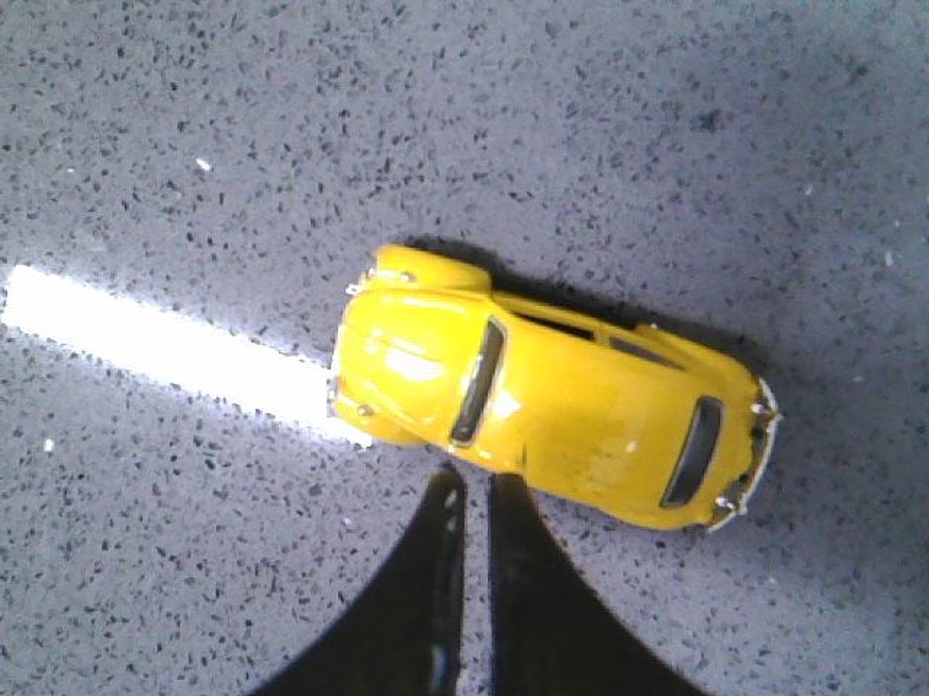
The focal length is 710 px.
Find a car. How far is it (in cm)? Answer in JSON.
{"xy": [640, 424], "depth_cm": 15.6}
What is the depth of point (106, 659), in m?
0.202
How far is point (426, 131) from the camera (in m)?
0.186
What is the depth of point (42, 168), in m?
0.192
